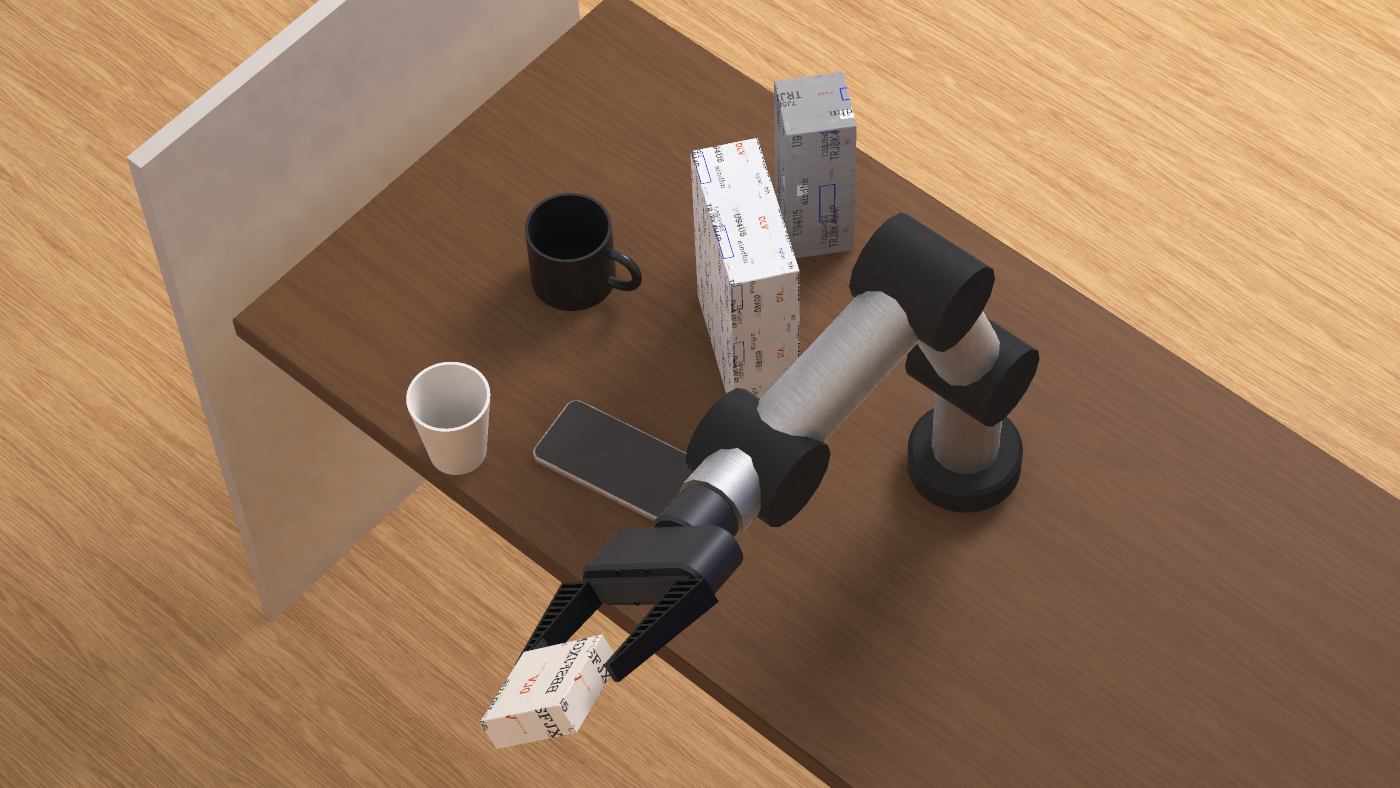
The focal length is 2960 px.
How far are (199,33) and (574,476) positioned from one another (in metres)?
1.43

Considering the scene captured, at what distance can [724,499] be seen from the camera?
93.28 inches

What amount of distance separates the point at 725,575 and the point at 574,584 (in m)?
0.14

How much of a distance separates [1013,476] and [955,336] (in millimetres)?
336

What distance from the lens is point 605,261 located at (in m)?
2.85

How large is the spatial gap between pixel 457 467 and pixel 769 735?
1.293ft

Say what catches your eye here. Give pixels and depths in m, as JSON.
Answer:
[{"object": "phone", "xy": [613, 459], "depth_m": 2.776}, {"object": "cup", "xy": [451, 415], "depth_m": 2.793}]

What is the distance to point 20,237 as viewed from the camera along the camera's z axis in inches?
148.81

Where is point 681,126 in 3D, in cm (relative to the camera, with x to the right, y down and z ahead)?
(-1.9, -27.2, 300.9)

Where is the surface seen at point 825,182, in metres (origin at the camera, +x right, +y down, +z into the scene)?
(0.119, -0.201, 2.818)

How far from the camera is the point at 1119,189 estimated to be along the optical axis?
12.370 feet

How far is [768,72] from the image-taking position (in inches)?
153.41

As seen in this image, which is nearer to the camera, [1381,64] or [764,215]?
[764,215]

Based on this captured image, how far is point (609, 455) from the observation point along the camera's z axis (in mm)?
2778

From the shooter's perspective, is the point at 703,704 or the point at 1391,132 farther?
the point at 1391,132

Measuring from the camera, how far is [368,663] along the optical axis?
3.42m

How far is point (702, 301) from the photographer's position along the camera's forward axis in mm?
2859

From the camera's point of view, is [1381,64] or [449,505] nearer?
[449,505]
